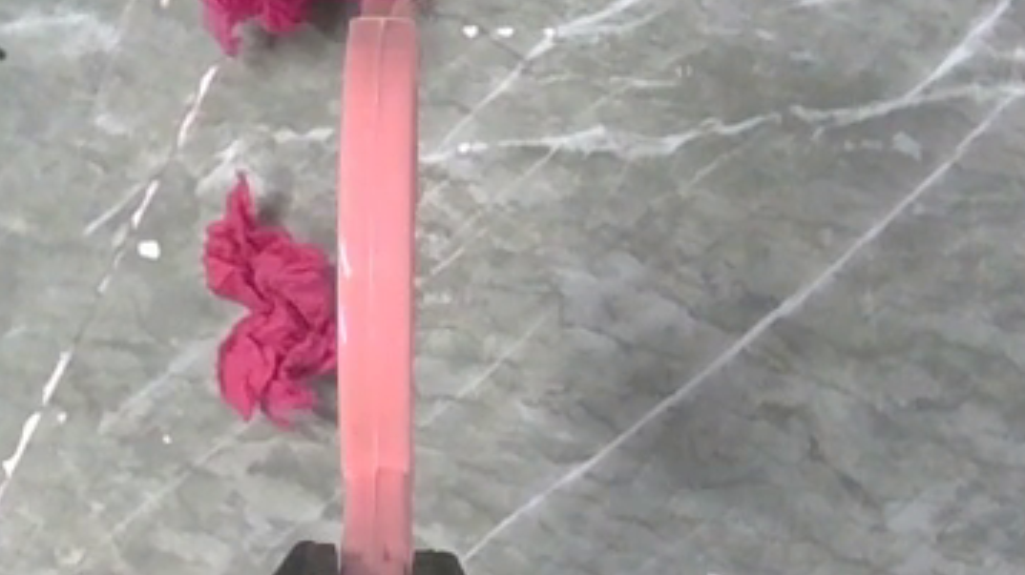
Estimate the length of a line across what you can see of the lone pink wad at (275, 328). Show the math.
True size ≈ 6.1 cm
Endpoints: (263, 219), (286, 420)
Size in pixels = √((286 - 263)² + (420 - 219)²) = 202 px
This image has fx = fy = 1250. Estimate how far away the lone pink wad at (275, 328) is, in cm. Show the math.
Depth = focal length · true size / size in pixels = 1250 · 6.1 / 202 = 37.7 cm
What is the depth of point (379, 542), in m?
0.150
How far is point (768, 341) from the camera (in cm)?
36.2
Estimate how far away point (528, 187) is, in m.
0.375
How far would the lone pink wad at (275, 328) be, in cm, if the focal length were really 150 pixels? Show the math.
Depth = focal length · true size / size in pixels = 150 · 6.1 / 202 = 4.5 cm
